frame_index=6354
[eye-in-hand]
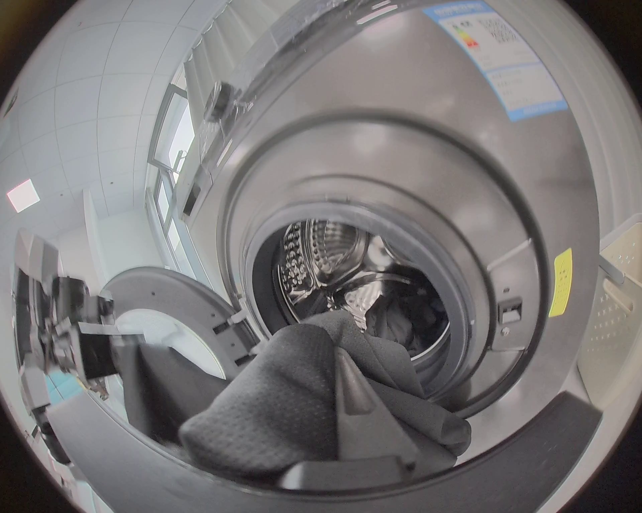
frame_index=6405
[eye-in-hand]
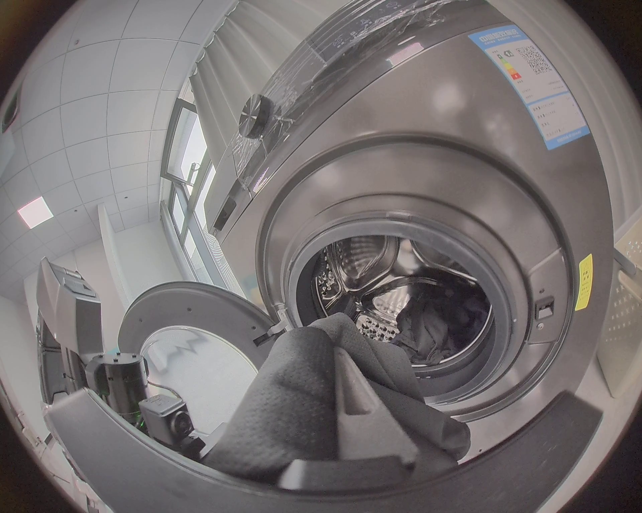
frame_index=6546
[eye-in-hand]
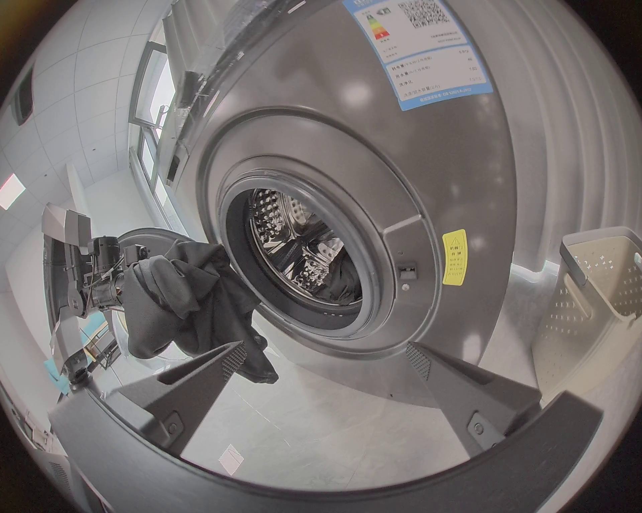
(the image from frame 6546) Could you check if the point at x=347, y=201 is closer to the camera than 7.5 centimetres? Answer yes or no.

no

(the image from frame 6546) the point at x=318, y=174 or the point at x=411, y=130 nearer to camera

The point at x=411, y=130 sits closer.

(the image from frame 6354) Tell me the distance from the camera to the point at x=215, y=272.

The point at x=215, y=272 sits about 33.0 centimetres away.

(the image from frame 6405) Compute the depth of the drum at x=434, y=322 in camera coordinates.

28.1 centimetres or so.

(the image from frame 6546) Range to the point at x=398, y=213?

The point at x=398, y=213 sits about 13.8 centimetres away.

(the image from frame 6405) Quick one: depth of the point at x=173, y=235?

Looks like 272.2 centimetres.

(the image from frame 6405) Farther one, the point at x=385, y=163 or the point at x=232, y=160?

The point at x=232, y=160 is deeper.

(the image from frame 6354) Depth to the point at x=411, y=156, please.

Maybe 10.2 centimetres.

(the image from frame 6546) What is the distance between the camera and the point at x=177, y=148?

I'd estimate 22.6 centimetres.

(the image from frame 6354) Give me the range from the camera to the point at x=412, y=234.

About 12.0 centimetres.

